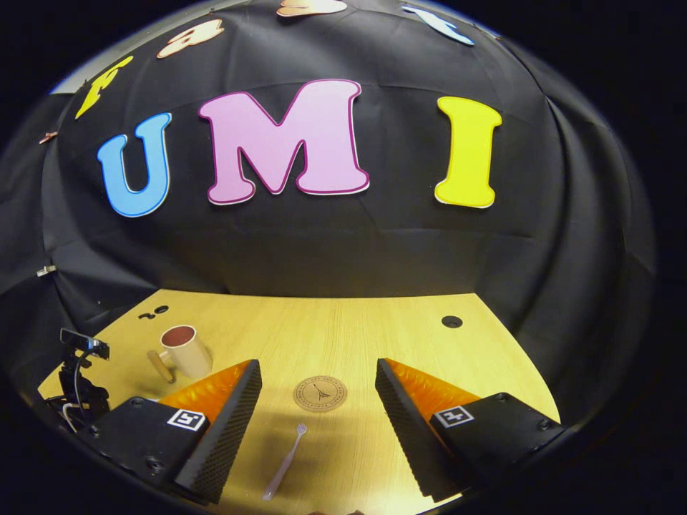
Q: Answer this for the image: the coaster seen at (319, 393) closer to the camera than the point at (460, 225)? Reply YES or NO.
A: YES
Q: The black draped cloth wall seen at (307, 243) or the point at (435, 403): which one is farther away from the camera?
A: the black draped cloth wall seen at (307, 243)
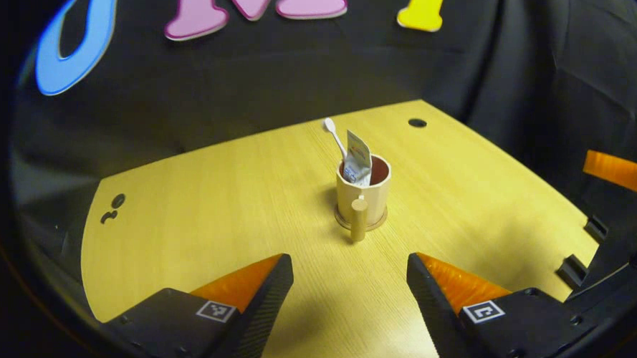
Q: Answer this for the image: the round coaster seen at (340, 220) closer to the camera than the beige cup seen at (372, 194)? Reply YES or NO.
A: NO
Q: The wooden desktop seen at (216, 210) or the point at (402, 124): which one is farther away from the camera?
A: the point at (402, 124)
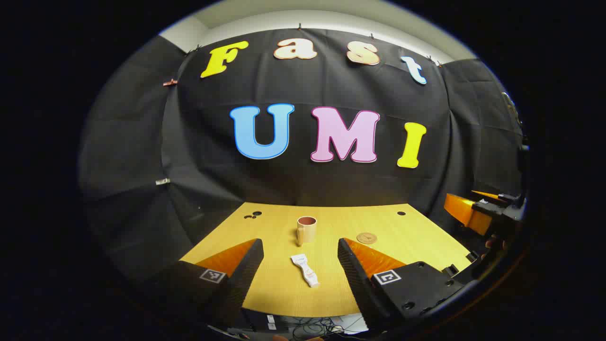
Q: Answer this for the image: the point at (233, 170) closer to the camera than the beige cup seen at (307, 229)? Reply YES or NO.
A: NO
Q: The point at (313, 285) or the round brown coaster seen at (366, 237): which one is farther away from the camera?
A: the round brown coaster seen at (366, 237)
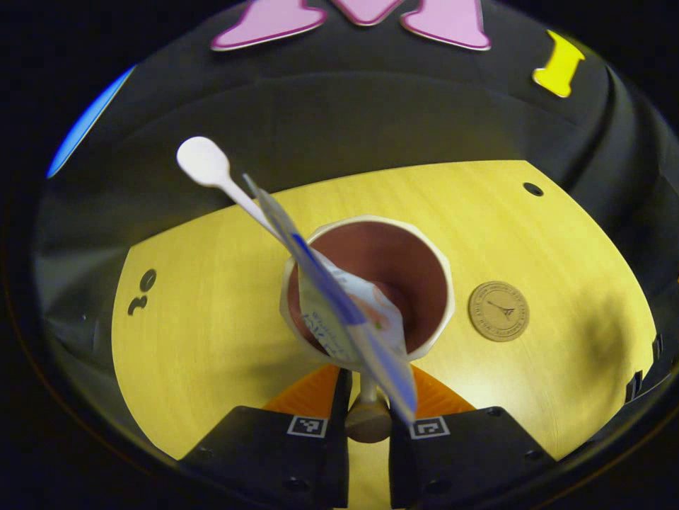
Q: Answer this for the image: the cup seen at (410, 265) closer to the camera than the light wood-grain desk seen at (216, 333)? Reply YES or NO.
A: YES
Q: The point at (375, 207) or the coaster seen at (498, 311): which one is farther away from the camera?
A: the point at (375, 207)
